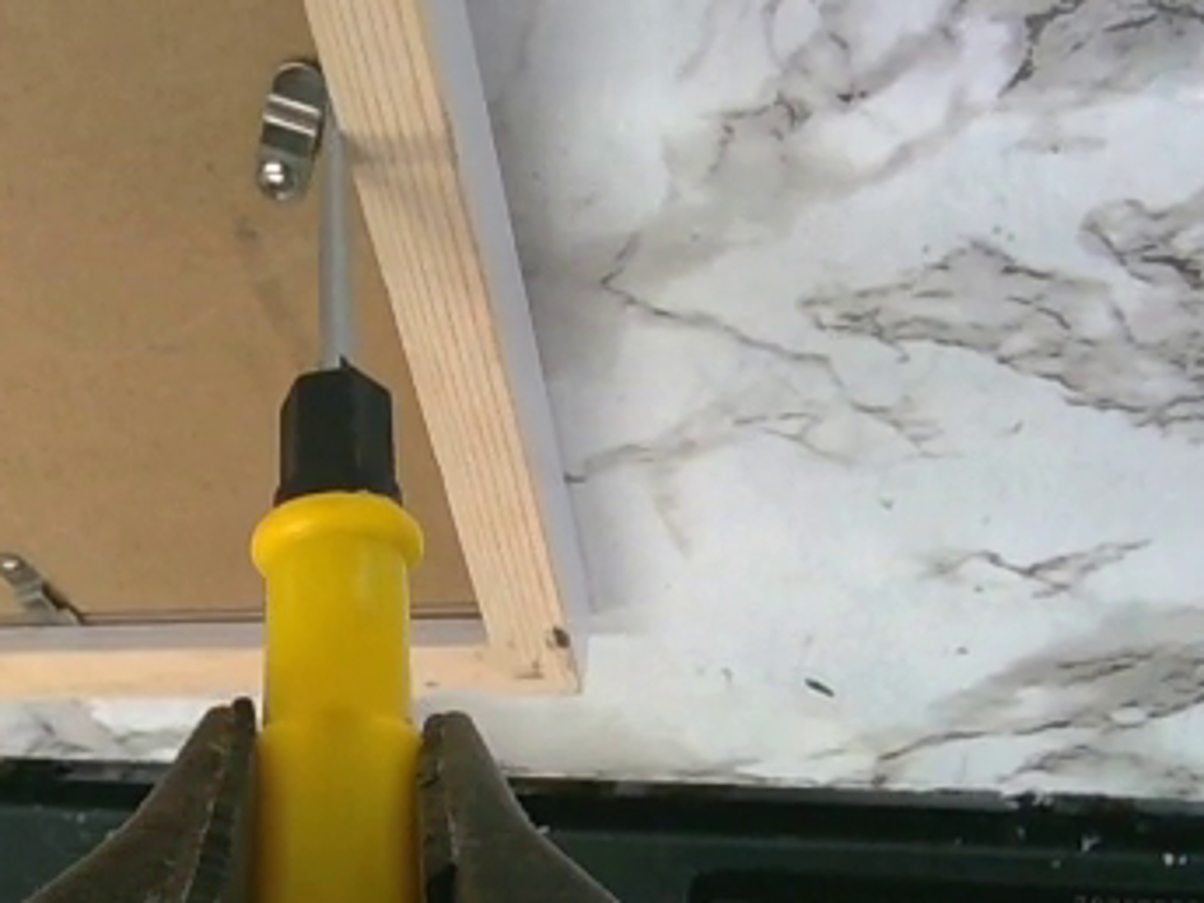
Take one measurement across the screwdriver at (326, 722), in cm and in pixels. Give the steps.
Physical span: about 1.5 cm
Endpoints: (260, 722), (414, 722)
Span in pixels = 414 - 260 = 154 px
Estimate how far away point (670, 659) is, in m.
0.272
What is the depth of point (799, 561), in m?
0.249
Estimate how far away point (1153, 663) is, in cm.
24.9
